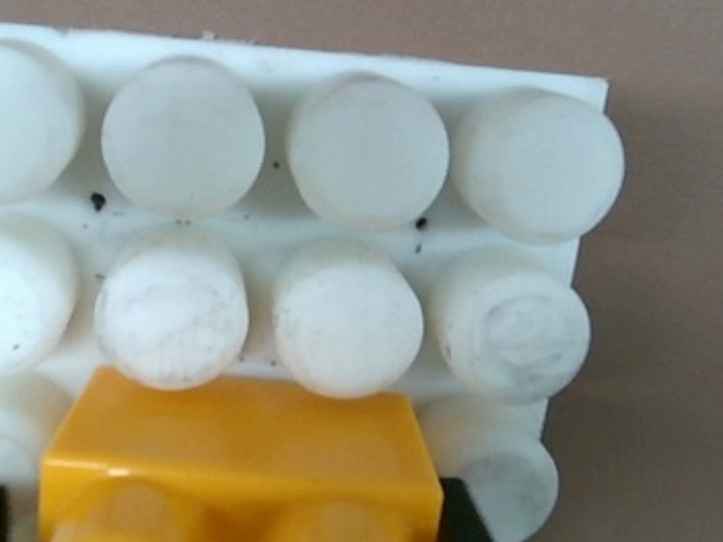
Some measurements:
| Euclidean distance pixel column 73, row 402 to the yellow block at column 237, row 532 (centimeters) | 3.9 |
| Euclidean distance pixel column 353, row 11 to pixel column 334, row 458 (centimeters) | 8.2 |
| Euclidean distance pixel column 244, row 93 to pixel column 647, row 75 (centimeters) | 8.3 |
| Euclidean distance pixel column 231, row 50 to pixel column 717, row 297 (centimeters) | 11.8 |
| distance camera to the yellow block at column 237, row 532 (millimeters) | 129 |
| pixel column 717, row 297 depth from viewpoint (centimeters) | 18.5 |
